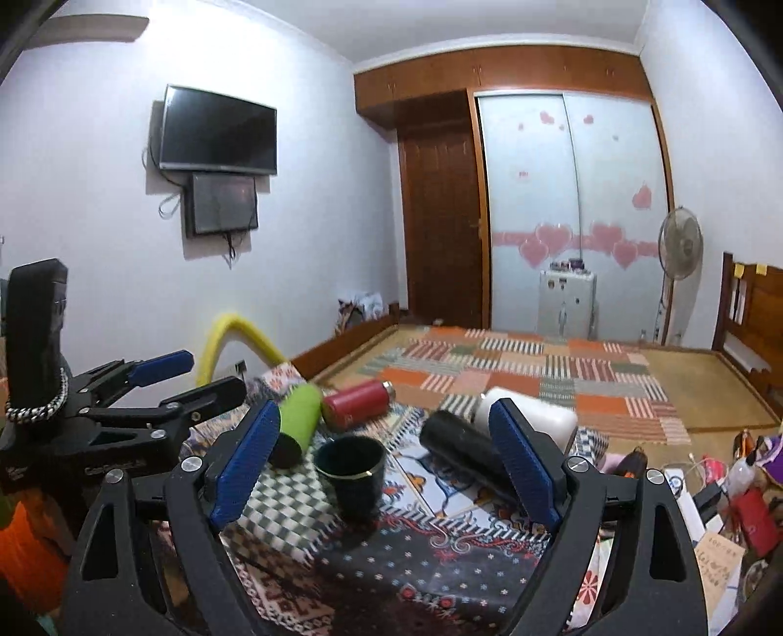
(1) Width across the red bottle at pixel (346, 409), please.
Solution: Roughly 2.4 in.
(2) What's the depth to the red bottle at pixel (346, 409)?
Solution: Roughly 18.2 in.
